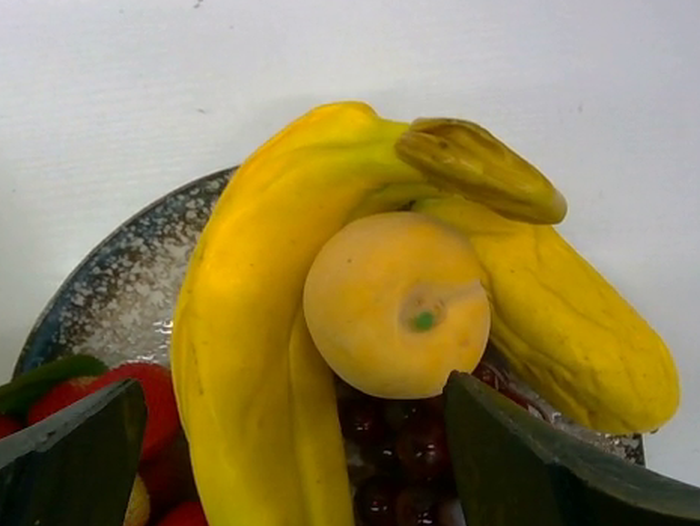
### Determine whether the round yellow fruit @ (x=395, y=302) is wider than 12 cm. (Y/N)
N.

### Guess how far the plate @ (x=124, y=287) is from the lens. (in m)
Maybe 0.258 m.

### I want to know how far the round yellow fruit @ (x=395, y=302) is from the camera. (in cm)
Somewhere near 18.0 cm.

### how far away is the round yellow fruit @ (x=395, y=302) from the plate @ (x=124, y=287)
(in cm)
Roughly 13.2 cm in a straight line.

